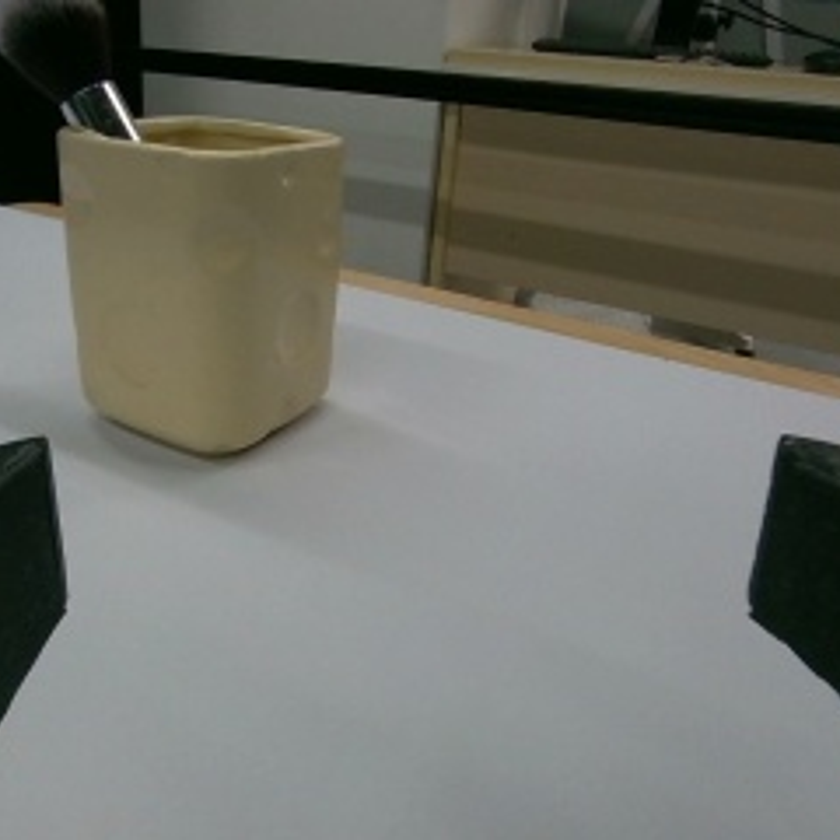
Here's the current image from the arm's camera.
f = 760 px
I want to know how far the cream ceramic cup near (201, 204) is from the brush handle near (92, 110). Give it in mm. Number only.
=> 58
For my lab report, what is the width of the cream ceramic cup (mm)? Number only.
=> 95
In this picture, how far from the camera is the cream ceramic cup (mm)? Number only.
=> 231
